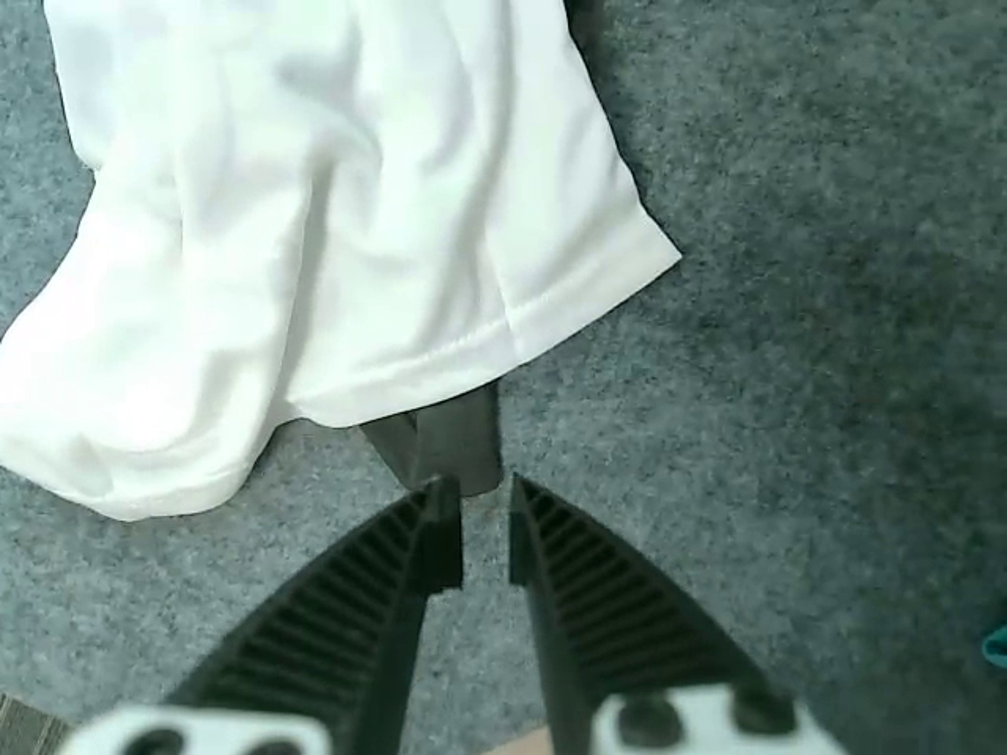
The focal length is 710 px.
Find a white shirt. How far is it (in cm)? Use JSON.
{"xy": [315, 220], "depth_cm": 21.0}
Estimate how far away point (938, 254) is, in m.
0.237
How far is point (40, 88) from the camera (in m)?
0.253
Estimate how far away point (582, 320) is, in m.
0.240
